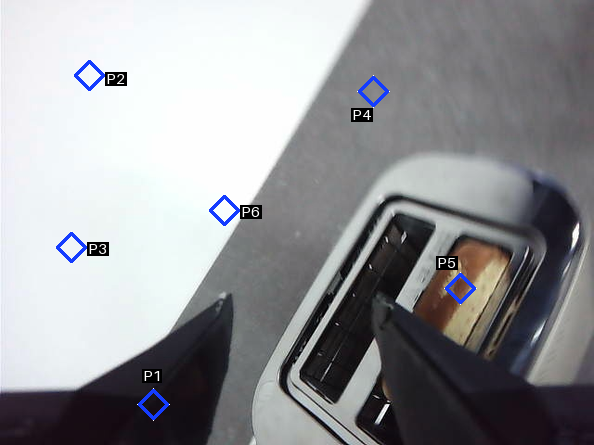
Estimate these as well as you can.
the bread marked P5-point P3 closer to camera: The bread marked P5
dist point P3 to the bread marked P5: 19 inches
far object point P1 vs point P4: Point P4
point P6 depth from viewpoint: 27 inches
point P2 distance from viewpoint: 20 inches
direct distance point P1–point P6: 24 inches
